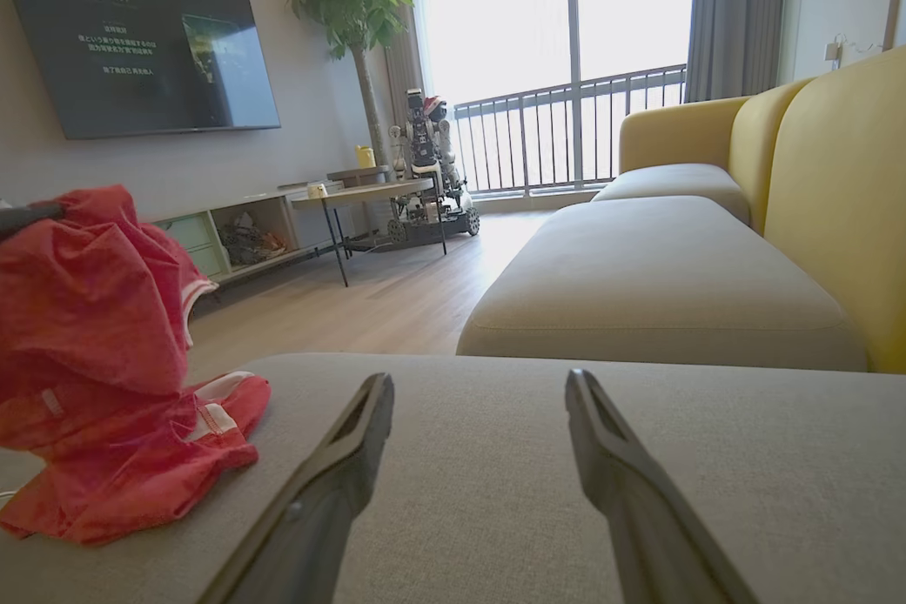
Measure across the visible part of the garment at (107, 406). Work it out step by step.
Actual span ≈ 22.7 cm
Edge pixels: (1, 244), (180, 516)
Apparent span = √((180 - 1)² + (516 - 244)²) = 326 px
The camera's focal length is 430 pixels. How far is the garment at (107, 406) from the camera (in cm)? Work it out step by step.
Distance = focal length × actual span / apparent span = 430 × 22.7 / 326 = 29.9 cm
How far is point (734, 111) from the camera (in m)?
2.26
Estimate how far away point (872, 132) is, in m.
0.61
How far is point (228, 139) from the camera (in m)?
2.56
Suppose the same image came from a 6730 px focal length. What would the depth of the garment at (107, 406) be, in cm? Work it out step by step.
Distance = focal length × actual span / apparent span = 6730 × 22.7 / 326 = 468.6 cm
